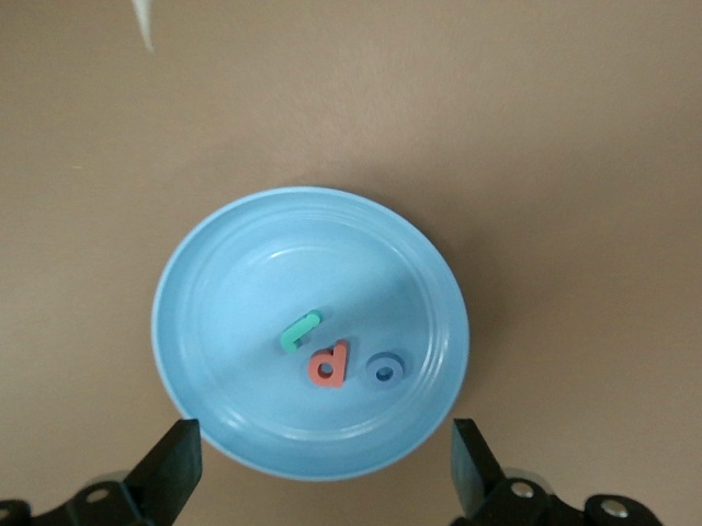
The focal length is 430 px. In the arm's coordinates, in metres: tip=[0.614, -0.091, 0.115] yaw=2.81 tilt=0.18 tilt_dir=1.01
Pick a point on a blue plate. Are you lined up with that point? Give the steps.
Blue plate: at (281, 254)
Where the gripper would land: (346, 314)
Error right in the image ≈ -0.041 m
Error up in the image ≈ 0.041 m
Image right, in the arm's axes = (cos(yaw), sin(yaw)) = (cos(2.81), sin(2.81)) = (-0.946, 0.326)
Image up, in the arm's axes = (-sin(yaw), cos(yaw)) = (-0.326, -0.946)
Move = error right · image right + error up · image up = -0.041 · (-0.946, 0.326) + 0.041 · (-0.326, -0.946) = (0.025, -0.052) m
Goal = tip + move = (0.614, -0.091) + (0.025, -0.052) = (0.639, -0.143) m
Distance to move = √(0.025² + (-0.052)²) = 0.058 m
Lined up (within 0.02 m)? 0.058 ≥ 0.02, so no
